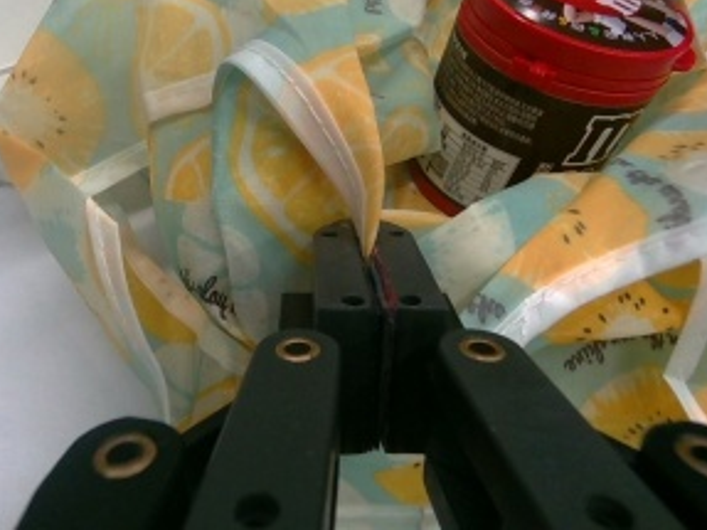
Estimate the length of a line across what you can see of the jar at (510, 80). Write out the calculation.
Real size ≈ 5.7 cm
Edge pixels: (444, 57), (630, 123)
Apparent size = √((630 − 444)² + (123 − 57)²) = 197 px
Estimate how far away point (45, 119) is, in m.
0.115
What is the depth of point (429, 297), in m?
0.082
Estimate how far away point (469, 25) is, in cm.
15.6
